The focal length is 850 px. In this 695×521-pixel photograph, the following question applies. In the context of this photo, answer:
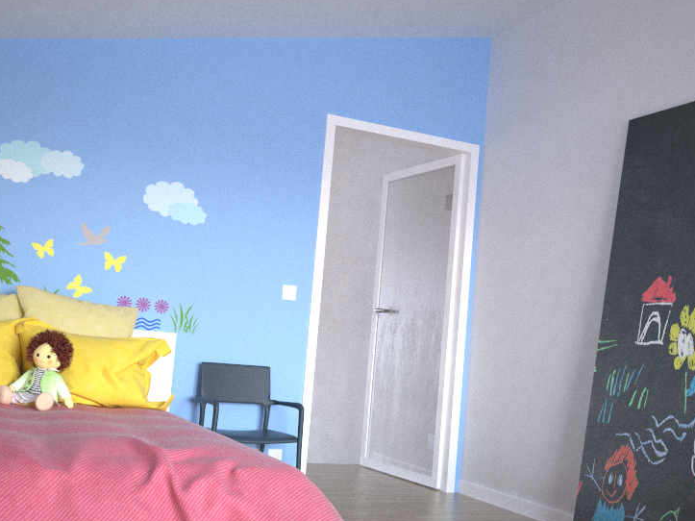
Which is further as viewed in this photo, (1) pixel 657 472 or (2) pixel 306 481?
(1) pixel 657 472

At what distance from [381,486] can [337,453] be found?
1656 mm

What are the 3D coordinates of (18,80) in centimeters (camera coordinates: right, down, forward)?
(-162, -88, 419)

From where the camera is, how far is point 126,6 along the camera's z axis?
3.94 meters

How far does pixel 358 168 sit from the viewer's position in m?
6.99

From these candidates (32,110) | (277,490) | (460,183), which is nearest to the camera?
(277,490)

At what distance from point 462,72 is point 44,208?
2.63 meters

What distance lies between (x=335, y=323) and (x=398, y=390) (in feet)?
4.96

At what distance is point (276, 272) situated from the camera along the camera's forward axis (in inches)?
185

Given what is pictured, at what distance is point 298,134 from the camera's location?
15.8 ft

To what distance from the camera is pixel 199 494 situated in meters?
2.28

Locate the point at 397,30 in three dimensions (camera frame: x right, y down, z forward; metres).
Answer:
(0.29, -1.32, 4.96)

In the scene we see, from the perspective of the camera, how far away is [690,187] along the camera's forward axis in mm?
3693

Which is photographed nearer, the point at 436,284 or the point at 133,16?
the point at 133,16

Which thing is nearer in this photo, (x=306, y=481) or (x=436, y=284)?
(x=306, y=481)

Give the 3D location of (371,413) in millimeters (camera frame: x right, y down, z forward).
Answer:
(167, 1067, 5894)

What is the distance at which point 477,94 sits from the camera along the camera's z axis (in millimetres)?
5339

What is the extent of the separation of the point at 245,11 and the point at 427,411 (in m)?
2.63

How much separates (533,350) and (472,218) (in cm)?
100

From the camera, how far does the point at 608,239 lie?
13.8ft

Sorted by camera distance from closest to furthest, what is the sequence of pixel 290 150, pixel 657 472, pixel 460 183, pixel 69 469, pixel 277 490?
pixel 69 469 → pixel 277 490 → pixel 657 472 → pixel 290 150 → pixel 460 183

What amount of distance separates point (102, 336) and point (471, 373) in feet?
7.66

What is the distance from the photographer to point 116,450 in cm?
241
